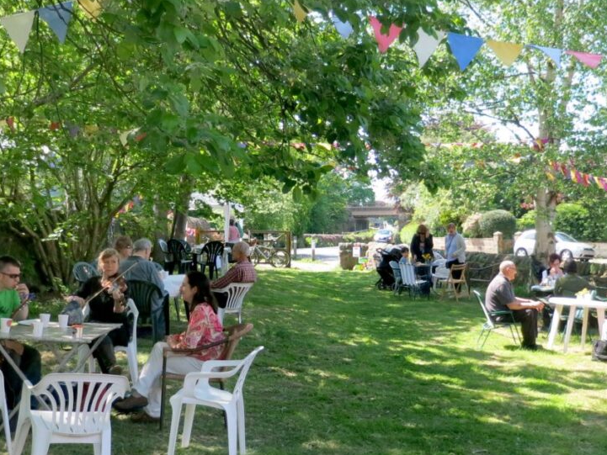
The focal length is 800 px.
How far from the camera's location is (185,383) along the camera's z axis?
16.5 ft

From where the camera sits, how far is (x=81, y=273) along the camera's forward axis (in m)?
9.53

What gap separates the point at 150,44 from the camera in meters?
4.09

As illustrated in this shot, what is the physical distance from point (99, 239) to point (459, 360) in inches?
233

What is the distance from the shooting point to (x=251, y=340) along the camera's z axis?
9.88 metres

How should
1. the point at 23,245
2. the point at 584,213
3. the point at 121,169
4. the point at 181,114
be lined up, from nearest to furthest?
1. the point at 181,114
2. the point at 121,169
3. the point at 23,245
4. the point at 584,213

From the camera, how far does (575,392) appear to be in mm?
7650

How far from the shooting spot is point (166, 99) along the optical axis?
157 inches

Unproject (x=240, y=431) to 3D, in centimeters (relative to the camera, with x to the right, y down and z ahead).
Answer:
(-42, 136, 530)

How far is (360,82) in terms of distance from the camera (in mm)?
6103

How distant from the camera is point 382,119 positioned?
6347 millimetres

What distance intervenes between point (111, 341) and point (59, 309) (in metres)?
4.89

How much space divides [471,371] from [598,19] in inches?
328

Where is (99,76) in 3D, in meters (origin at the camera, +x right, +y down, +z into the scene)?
(-1.81, -1.35, 6.97)

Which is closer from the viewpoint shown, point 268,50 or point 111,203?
point 268,50

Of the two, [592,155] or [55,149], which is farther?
[592,155]

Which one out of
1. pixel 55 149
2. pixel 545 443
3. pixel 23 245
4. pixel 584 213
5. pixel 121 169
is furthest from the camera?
pixel 584 213

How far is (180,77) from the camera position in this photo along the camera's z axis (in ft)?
15.8

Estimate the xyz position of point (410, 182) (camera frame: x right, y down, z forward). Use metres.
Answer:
(1.00, -0.42, 7.54)

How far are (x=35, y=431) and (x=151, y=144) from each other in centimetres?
159

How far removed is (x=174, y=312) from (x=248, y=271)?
2245mm

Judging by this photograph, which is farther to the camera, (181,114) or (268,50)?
(268,50)

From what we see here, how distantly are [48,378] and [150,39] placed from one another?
1.78m
